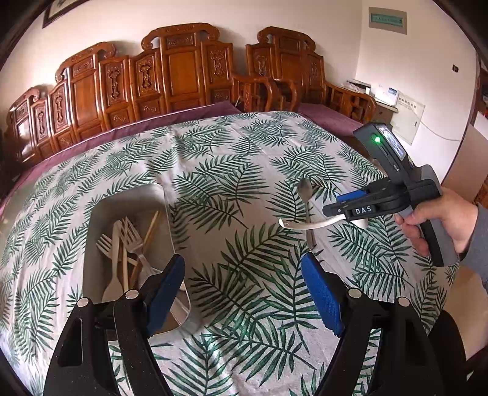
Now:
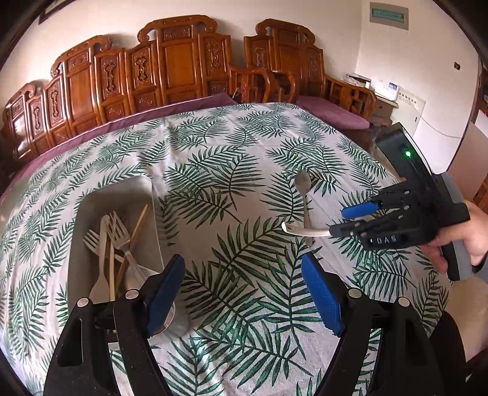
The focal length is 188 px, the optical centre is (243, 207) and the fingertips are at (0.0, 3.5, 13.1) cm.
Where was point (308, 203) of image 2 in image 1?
[310, 209]
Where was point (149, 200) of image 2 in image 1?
[161, 207]
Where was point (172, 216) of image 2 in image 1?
[182, 222]
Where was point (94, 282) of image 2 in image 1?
[106, 284]
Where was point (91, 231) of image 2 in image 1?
[103, 236]
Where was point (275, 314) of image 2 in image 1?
[280, 311]
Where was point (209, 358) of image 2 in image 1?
[219, 353]
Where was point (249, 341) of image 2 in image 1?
[257, 337]
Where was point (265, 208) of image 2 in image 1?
[269, 214]
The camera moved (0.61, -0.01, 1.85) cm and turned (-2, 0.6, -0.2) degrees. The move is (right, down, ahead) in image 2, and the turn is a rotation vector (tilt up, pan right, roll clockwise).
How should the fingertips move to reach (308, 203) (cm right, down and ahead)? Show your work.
Match in image 1: (310, 209)
Lens distortion: small
Corrected for the turn = (310, 209) rotated by (2, -0.6, 0.2) degrees = (308, 203)
Parallax in x = 308 − 308 = 0 px, too small to triangulate
Depth ≈ 28.0 cm
Right of the camera ≈ 10.1 cm
Down from the camera ≈ -0.6 cm
From the fingertips = (right, down, depth) − fingertips = (10.1, -0.6, 28.0) − (0.0, 3.5, 13.1) = (10.1, -4.1, 14.9) cm
If I closed now, would that point be between the fingertips? no
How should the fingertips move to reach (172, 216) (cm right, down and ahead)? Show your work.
Match in image 1: (182, 222)
Lens distortion: small
Corrected for the turn = (182, 222) rotated by (2, -0.6, 0.2) degrees = (180, 215)
Parallax in x = 180 − 172 = 8 px, too small to triangulate
Depth ≈ 25.2 cm
Right of the camera ≈ -10.0 cm
Down from the camera ≈ 1.3 cm
From the fingertips = (right, down, depth) − fingertips = (-10.0, 1.3, 25.2) − (0.0, 3.5, 13.1) = (-10.0, -2.2, 12.1) cm
If I closed now, would that point be between the fingertips? no
